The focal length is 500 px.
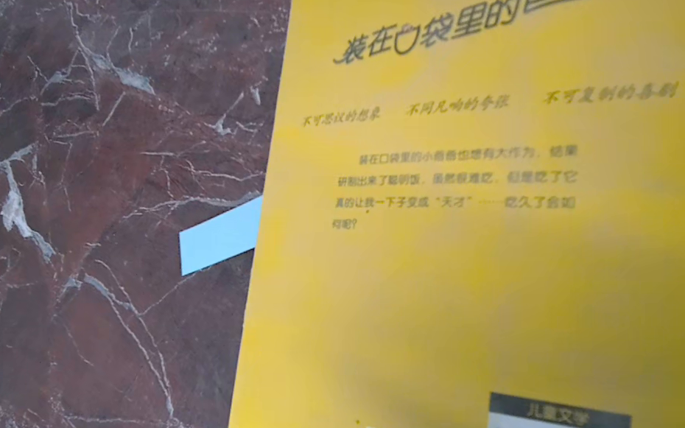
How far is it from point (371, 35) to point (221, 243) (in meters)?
0.10

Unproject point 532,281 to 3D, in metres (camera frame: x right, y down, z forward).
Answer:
(0.054, 0.019, 0.147)

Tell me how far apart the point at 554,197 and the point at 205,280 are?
144 mm

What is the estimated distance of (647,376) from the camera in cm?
13.1

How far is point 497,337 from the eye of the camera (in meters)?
0.15

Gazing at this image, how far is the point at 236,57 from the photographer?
0.25m

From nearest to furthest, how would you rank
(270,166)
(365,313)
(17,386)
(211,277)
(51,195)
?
(365,313) → (270,166) → (211,277) → (17,386) → (51,195)

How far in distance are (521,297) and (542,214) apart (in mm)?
23

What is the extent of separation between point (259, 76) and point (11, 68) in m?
0.21

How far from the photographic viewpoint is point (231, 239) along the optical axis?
8.20 inches

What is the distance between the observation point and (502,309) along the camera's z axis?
147 millimetres

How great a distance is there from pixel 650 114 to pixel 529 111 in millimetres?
31

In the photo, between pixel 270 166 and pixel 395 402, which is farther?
pixel 270 166

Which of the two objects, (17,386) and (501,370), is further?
(17,386)

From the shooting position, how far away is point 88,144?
27.9 centimetres

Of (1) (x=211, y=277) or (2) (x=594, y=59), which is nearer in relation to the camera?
(2) (x=594, y=59)

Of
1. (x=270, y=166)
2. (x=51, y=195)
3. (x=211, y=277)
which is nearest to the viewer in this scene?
(x=270, y=166)

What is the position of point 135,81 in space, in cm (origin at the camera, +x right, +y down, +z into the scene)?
(-11.4, -6.6, 27.5)

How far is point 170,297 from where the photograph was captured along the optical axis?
22.4 centimetres

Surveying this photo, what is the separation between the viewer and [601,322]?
0.14 meters

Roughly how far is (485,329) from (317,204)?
7.1cm

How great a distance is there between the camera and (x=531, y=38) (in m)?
0.17

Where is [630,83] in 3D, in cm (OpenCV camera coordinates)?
(8.0, -3.2, 15.3)
